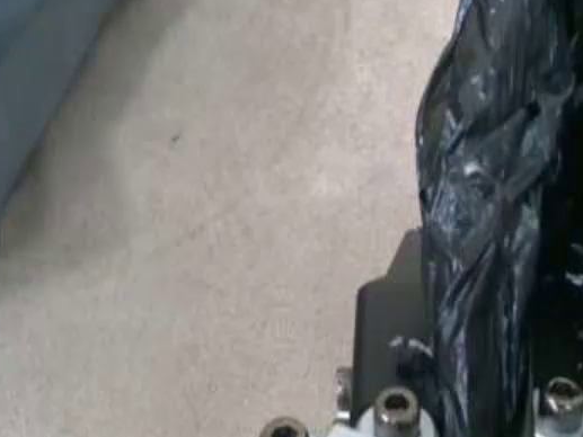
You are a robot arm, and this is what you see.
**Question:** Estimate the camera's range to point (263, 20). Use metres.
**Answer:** Roughly 0.64 metres.

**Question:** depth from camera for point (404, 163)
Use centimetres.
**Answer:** Roughly 53 centimetres from the viewpoint.

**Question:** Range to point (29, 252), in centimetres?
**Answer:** Its depth is about 53 centimetres.

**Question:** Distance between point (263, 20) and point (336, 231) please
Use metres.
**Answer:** Around 0.24 metres, point to point.

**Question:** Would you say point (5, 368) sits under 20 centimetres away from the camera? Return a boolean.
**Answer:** False

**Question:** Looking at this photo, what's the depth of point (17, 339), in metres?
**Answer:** Somewhere near 0.49 metres.

